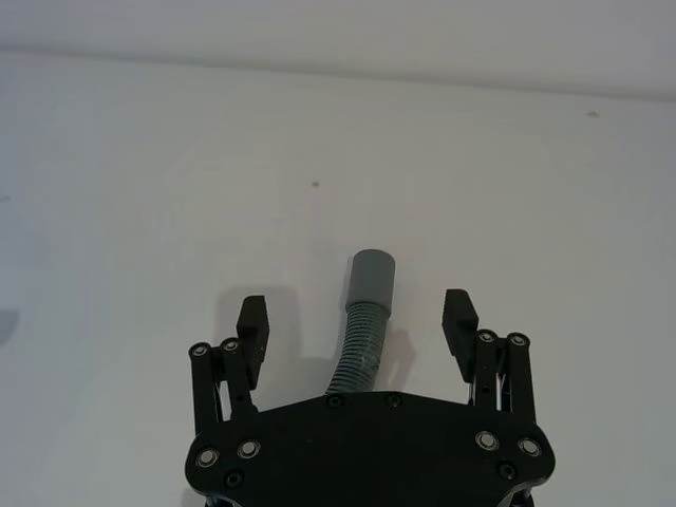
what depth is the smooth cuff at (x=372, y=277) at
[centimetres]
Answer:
Approximately 22.7cm.
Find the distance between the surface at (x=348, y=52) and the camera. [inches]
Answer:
Approximately 15.5in.
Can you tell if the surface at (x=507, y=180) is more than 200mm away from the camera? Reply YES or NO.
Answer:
YES.
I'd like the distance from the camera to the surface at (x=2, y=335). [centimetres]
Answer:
Approximately 24.4cm.
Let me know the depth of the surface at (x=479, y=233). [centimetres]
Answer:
Approximately 27.9cm.
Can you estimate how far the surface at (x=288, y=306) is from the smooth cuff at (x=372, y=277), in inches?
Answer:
Approximately 2.2in.
